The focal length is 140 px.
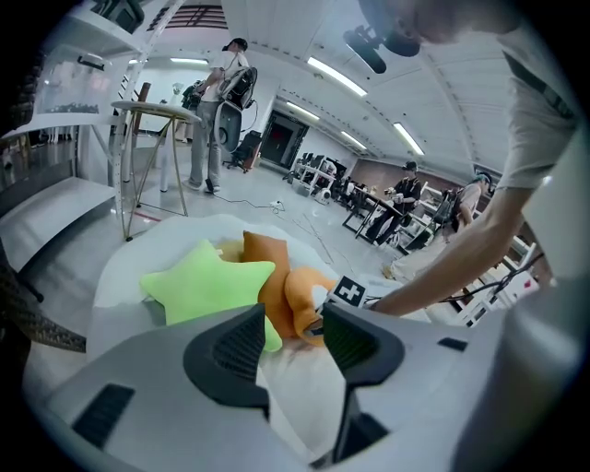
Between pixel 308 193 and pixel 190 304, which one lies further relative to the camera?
pixel 308 193

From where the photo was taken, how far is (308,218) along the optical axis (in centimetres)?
203.1

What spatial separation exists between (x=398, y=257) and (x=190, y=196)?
366.4 cm

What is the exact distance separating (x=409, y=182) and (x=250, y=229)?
2627 millimetres

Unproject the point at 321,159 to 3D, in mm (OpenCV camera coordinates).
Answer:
(787, -2131, 3543)

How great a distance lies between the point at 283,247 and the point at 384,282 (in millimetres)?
649

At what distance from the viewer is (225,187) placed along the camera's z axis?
1.750m

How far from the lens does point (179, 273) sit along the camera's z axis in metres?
0.264

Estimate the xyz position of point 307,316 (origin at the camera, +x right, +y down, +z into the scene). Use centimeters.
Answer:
(3.7, 20.8, 32.6)

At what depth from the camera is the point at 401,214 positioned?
199.7 cm

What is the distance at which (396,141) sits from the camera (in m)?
3.308

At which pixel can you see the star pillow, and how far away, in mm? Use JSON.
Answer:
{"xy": [203, 288], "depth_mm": 253}

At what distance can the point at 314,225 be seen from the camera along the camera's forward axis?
1.905 meters

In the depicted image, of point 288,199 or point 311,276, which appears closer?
point 311,276

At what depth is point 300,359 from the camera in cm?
30.7

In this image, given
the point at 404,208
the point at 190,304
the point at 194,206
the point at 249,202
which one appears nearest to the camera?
the point at 190,304

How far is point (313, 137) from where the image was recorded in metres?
4.851

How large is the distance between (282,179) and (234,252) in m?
4.588
